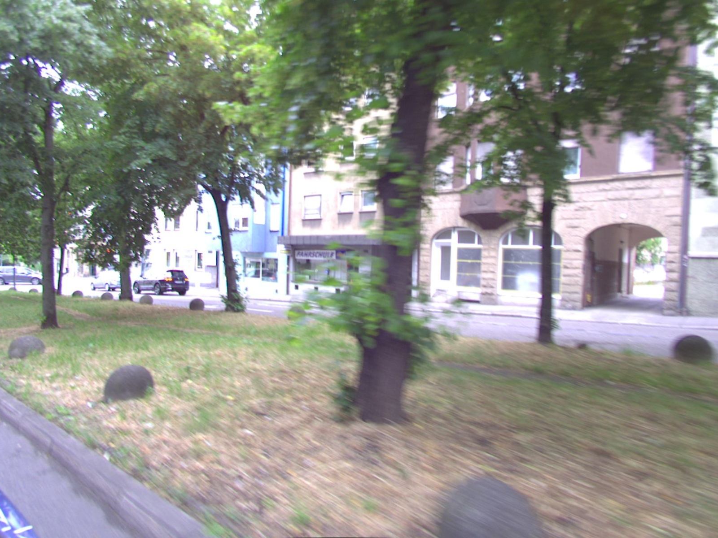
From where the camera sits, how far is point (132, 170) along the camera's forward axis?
10.8 m

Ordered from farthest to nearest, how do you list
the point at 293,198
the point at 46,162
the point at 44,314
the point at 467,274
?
the point at 293,198 → the point at 467,274 → the point at 44,314 → the point at 46,162

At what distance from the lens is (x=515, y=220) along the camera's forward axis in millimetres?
17969

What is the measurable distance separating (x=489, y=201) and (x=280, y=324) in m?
11.5

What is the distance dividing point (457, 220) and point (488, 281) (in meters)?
2.90

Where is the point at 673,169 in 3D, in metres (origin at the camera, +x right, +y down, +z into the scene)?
(10.08, -3.11, 14.78)

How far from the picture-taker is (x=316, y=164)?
5.05 m

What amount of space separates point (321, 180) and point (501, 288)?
1150 centimetres

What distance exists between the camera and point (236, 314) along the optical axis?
36.6ft

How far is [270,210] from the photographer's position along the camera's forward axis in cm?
2765

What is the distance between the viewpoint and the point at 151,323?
365 inches

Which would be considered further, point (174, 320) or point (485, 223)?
point (485, 223)

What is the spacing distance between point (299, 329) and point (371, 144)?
19.3ft

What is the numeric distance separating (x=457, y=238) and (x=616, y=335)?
10088 millimetres

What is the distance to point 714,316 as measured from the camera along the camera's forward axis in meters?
14.1

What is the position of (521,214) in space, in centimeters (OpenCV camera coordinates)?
(633, -207, 1773)

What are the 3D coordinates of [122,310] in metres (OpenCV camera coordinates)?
(-6.61, 1.12, 12.28)

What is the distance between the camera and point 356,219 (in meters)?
23.2

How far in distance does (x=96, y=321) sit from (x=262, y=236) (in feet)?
59.6

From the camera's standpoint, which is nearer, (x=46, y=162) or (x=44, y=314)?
(x=46, y=162)

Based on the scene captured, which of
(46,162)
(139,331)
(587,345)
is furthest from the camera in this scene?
(46,162)

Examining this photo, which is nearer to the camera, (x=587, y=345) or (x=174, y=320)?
(x=587, y=345)

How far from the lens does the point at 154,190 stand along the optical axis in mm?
12417
